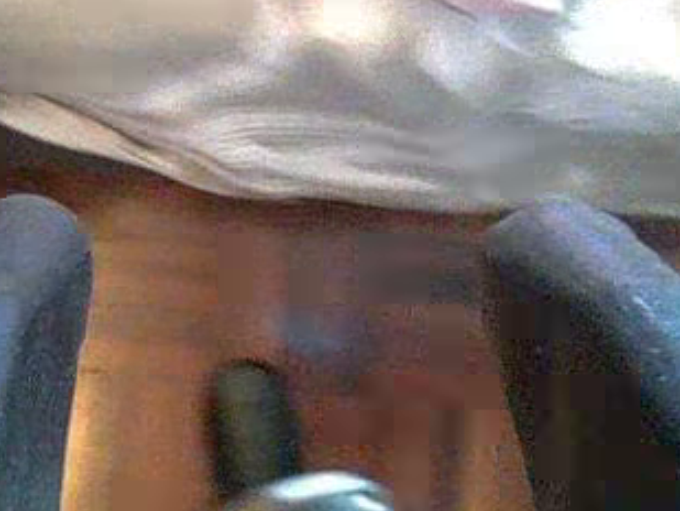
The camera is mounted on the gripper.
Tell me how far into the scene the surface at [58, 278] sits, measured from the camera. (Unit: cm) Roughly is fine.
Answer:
8 cm.
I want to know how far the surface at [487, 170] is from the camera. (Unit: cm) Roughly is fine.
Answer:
39 cm.
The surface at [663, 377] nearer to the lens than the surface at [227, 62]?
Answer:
Yes.
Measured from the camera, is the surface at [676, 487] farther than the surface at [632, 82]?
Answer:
No.
